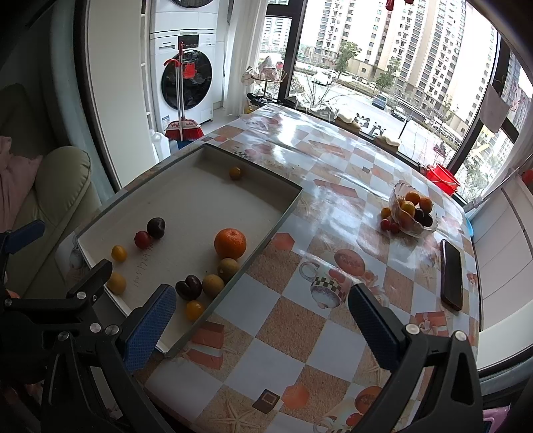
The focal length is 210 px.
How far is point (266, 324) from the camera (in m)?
0.212
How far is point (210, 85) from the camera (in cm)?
134.8
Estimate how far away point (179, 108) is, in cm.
105.9
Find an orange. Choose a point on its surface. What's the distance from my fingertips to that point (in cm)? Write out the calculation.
Where the fingertips would meet: pixel (262, 284), depth ≈ 12.9 cm
Orange: pixel (230, 241), depth ≈ 23.4 cm
Forward = object depth - fingertip depth = 23.4 - 12.9 = 10.5 cm
Right of the fingertips ≈ -3.6 cm
Down from the fingertips ≈ -2.1 cm
Total distance = √(forward² + right² + down²) = √(10.5² + (-3.6)² + (-2.1)²) = 11.3 cm
